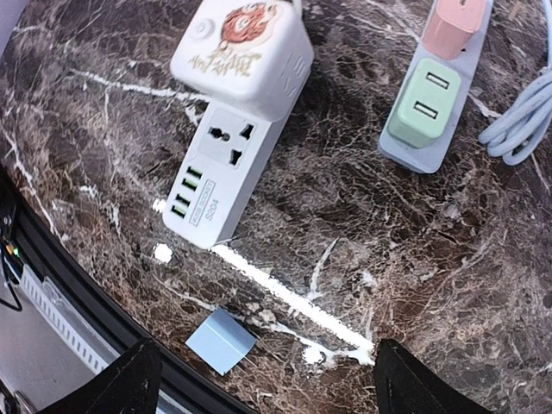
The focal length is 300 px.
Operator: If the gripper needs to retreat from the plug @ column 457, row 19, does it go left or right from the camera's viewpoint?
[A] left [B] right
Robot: [A]
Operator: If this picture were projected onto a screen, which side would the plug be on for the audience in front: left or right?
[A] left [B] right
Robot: [B]
